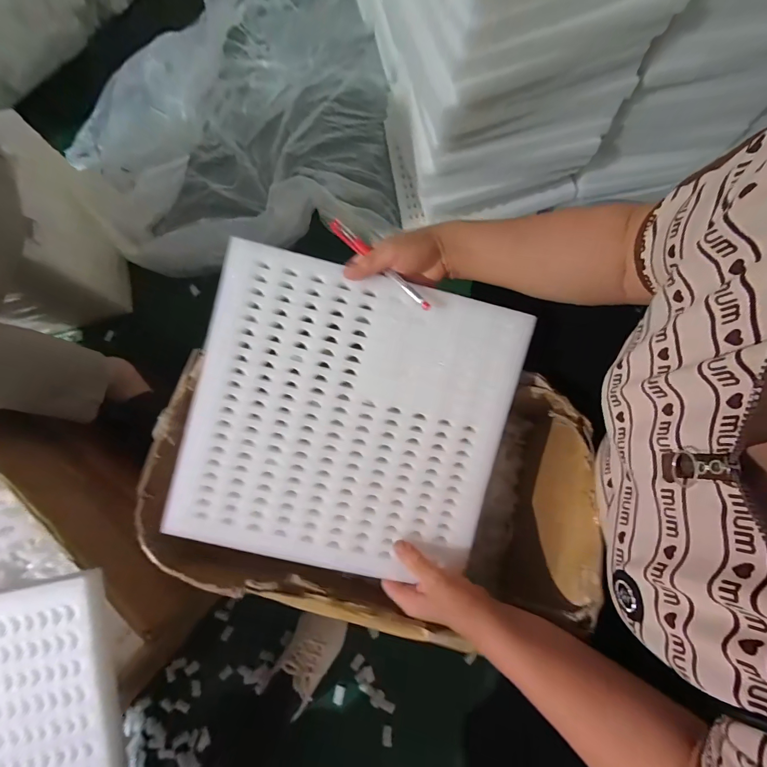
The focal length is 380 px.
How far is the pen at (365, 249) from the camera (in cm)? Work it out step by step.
Edges: (328, 221), (430, 308)
Actual size parallel to the image plane ≈ 14.6 cm
Apparent size = sqrt((430 - 328)^2 + (308 - 221)^2) = 134 px
Distance from the camera = focal length * actual size / apparent size = 380 * 14.6 / 134 = 41.4 cm
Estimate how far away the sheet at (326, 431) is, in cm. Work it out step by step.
Edges: (197, 383), (496, 458)
Actual size parallel to the image plane ≈ 34.4 cm
Apparent size = sqrt((496 - 197)^2 + (458 - 383)^2) = 308 px
Distance from the camera = focal length * actual size / apparent size = 380 * 34.4 / 308 = 42.4 cm
